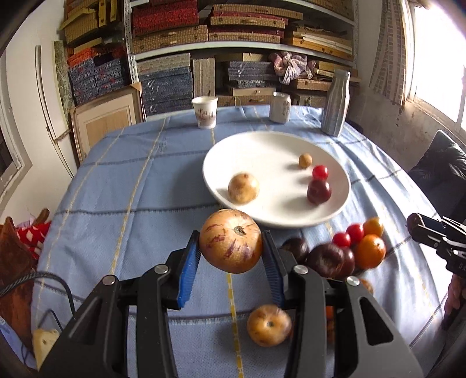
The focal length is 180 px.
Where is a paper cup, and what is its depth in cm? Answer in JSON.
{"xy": [204, 105], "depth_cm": 43.9}
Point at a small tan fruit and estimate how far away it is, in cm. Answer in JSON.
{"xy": [305, 162], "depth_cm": 31.8}
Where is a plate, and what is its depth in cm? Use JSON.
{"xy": [269, 155], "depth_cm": 36.4}
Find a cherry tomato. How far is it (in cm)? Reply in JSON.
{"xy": [342, 239], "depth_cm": 19.7}
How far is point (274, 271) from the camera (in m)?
0.082
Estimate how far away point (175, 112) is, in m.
1.245
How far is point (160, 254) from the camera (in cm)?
21.3
